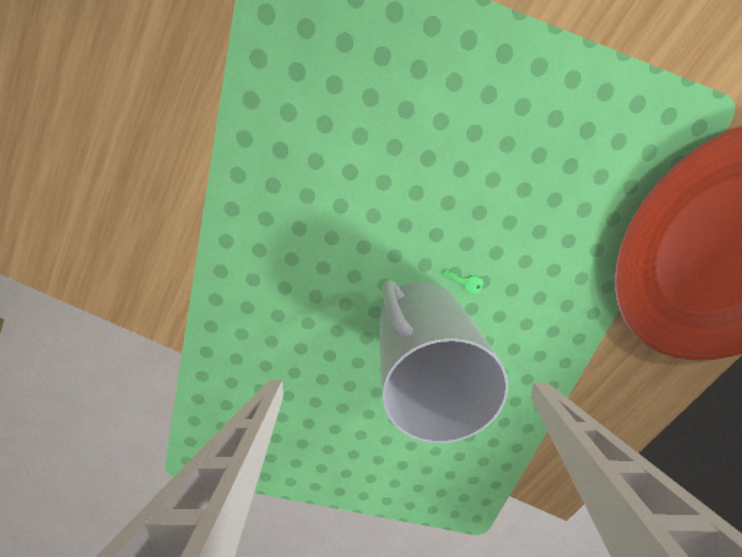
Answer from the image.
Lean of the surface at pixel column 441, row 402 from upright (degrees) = 1°
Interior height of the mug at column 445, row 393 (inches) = 5 inches
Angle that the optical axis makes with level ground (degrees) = 69°
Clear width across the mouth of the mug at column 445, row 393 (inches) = 4 inches
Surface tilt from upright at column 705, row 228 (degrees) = 90°
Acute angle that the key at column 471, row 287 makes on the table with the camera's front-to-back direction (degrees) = 61°
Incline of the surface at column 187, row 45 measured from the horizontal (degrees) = 0°
